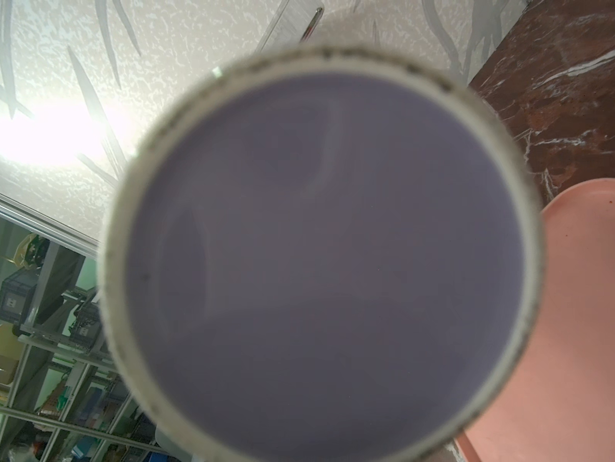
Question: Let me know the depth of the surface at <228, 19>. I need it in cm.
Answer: Around 53.1cm.

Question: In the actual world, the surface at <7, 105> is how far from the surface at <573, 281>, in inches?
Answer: About 38.8in apart.

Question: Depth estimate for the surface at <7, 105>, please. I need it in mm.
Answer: Estimated at 550mm.

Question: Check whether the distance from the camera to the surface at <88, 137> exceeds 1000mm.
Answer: no

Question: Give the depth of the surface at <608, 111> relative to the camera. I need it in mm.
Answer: Its depth is about 293mm.

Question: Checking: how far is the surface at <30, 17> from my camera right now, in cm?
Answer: That's 49.8cm.

